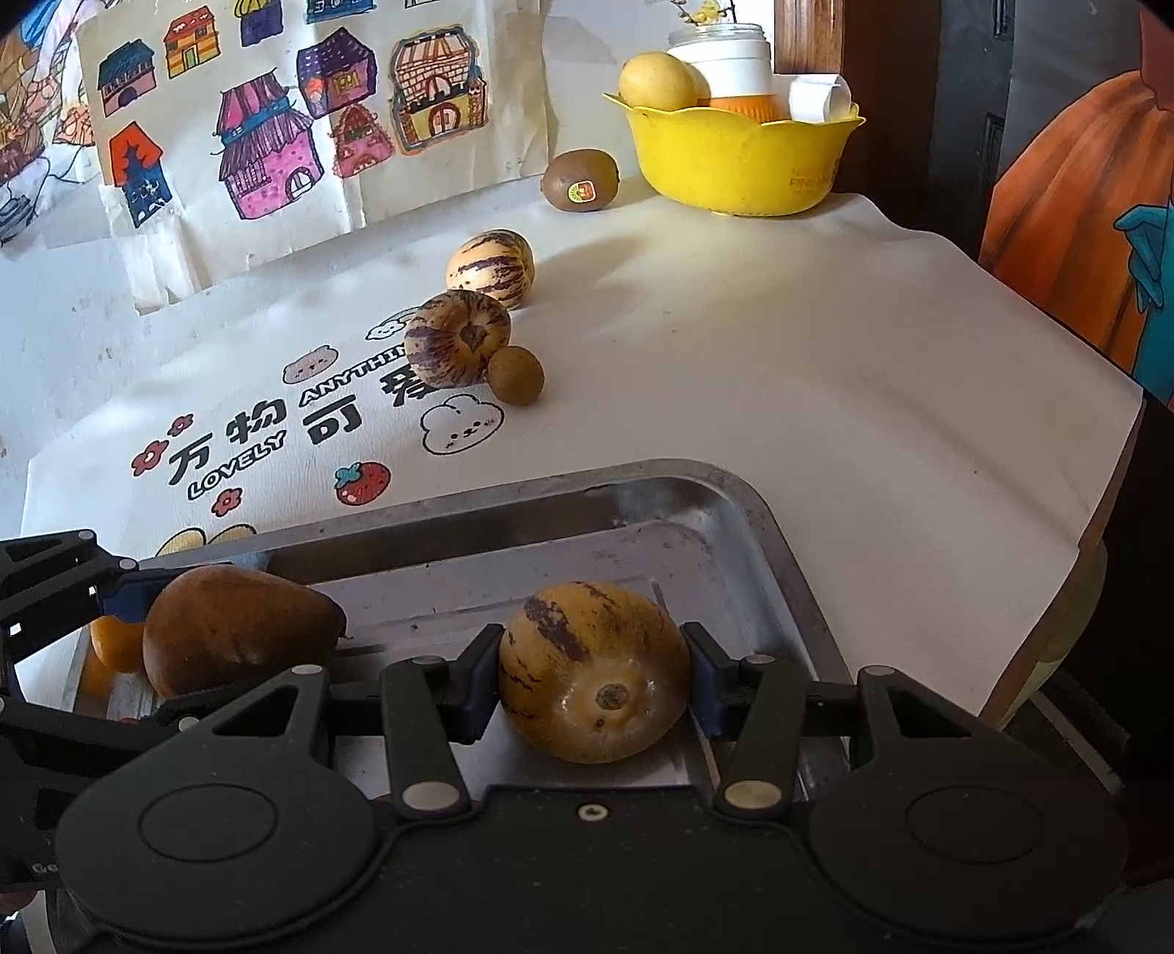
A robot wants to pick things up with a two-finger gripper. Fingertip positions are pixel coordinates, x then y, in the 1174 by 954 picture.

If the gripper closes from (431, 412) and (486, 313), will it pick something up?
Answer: Yes

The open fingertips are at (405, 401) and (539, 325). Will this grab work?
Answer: Yes

